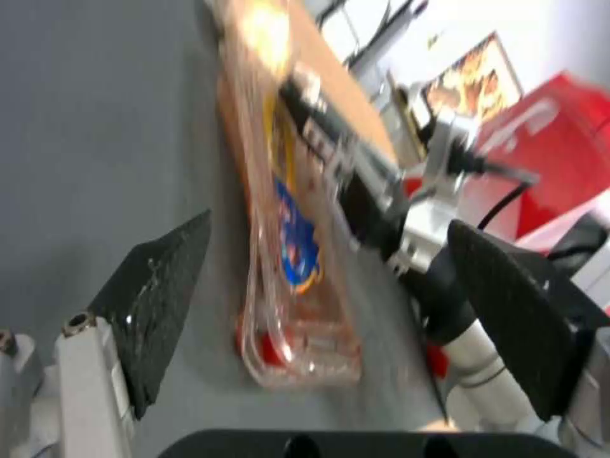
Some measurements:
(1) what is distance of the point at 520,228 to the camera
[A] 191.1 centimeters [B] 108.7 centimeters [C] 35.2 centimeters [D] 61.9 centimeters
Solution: C
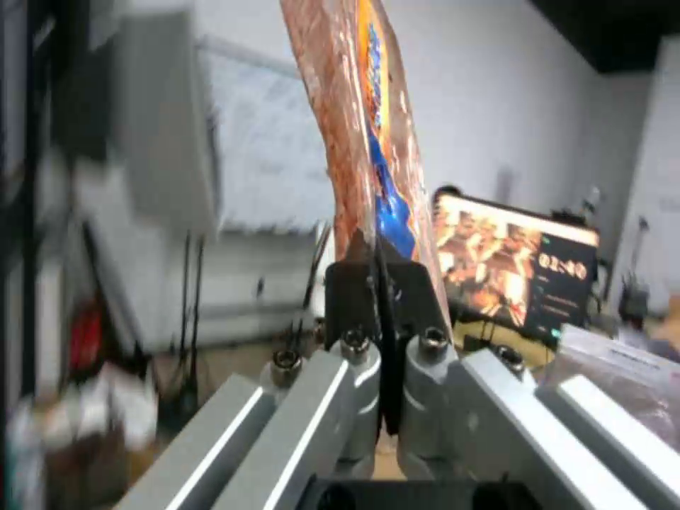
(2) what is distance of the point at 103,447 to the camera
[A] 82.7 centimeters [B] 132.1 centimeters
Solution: A
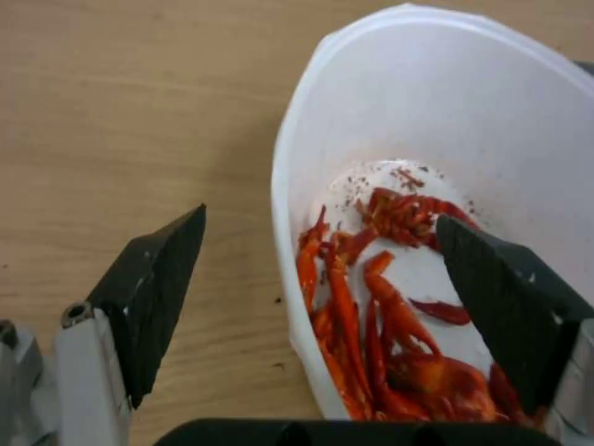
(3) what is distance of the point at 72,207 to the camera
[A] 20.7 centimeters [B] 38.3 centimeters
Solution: A
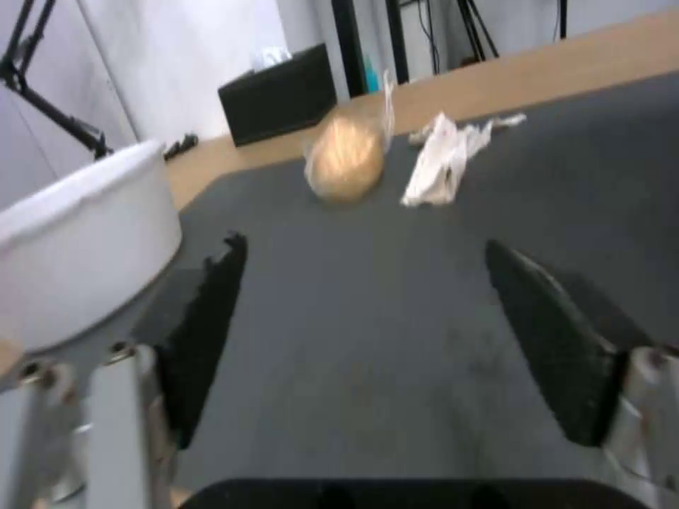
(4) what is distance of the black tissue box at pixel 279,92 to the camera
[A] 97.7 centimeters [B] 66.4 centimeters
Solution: B
